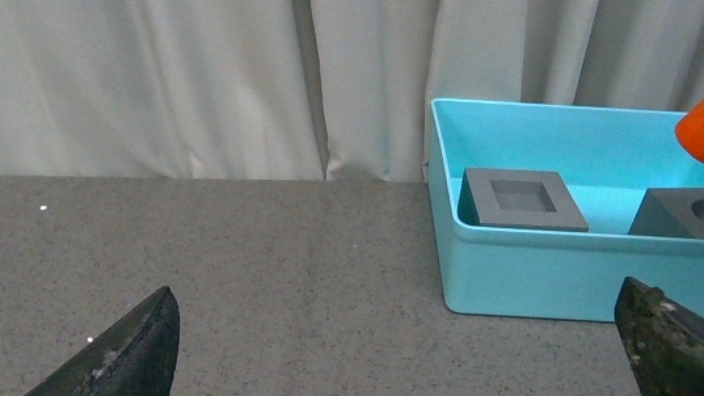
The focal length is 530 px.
The axial distance from the jaws to the square-recess cube at (501, 198) is 34 centimeters.
The axial distance from the jaws to the box at (489, 279) is 26 centimeters.
The side-to-side move that centers the gripper on the square-recess cube at (501, 198) is 14 centimeters right.
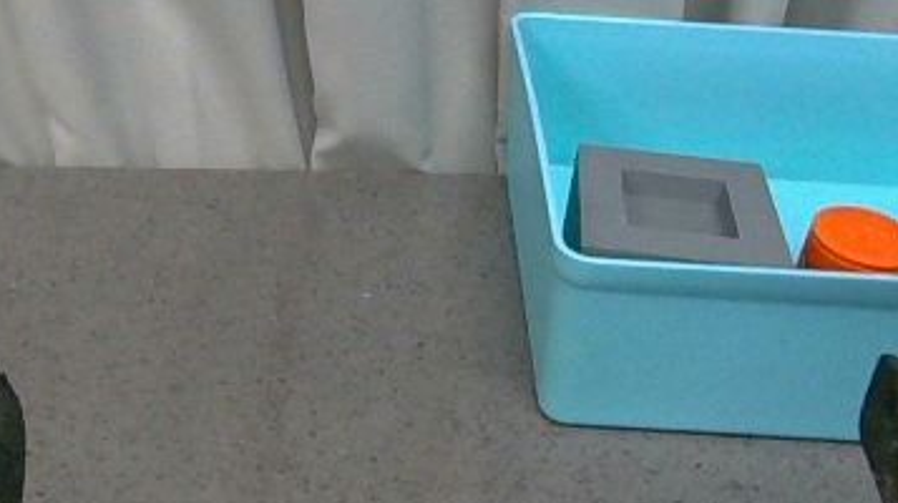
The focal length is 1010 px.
The axial distance from the jaws to the box at (816, 348) is 25 centimeters.
The side-to-side move that centers the gripper on the box at (816, 348) is 19 centimeters right.
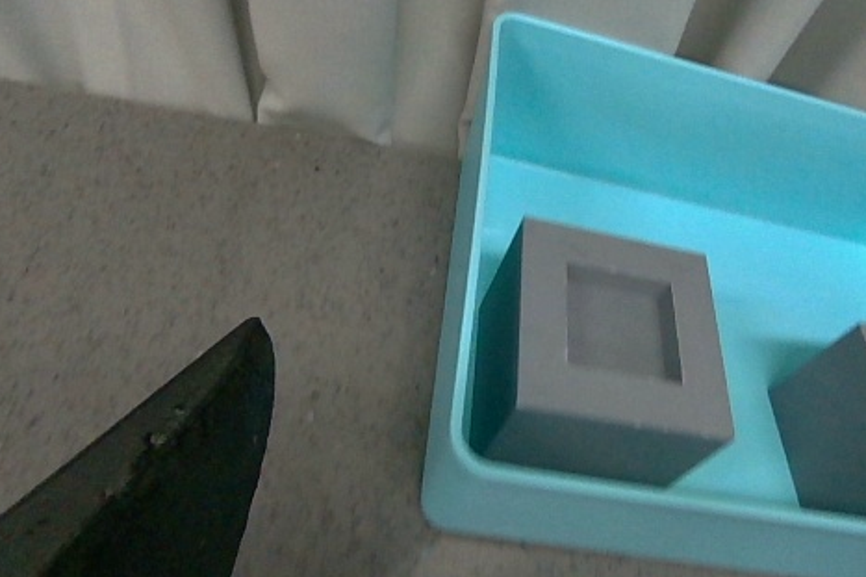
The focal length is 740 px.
The axial distance from the jaws to the box at (827, 212) is 34 centimeters.
The side-to-side move that centers the gripper on the box at (827, 212) is 21 centimeters right.
